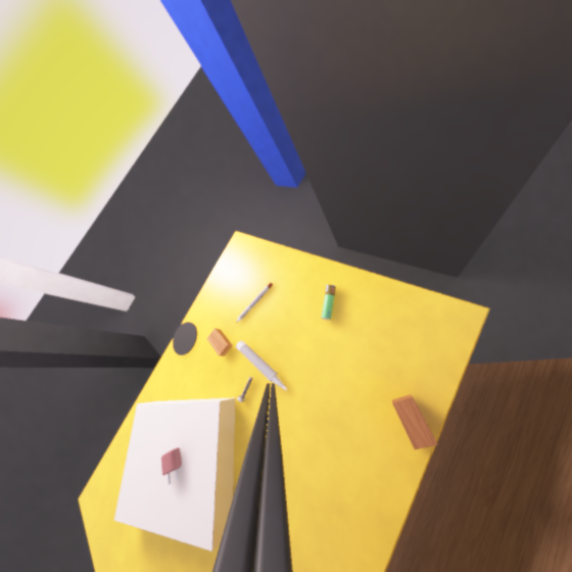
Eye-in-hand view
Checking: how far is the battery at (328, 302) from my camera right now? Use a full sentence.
The photo places the battery at (328, 302) at a depth of 0.373 metres.
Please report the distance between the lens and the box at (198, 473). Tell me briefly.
The depth of the box at (198, 473) is 0.341 metres.
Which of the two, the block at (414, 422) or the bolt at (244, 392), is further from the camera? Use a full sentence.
Measured from the camera, the farther of the block at (414, 422) and the bolt at (244, 392) is the bolt.
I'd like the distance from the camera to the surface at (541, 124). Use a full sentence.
From the lens, the surface at (541, 124) is about 0.351 metres away.
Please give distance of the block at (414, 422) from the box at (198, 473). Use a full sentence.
The actual distance between the block at (414, 422) and the box at (198, 473) is close to 0.352 metres.
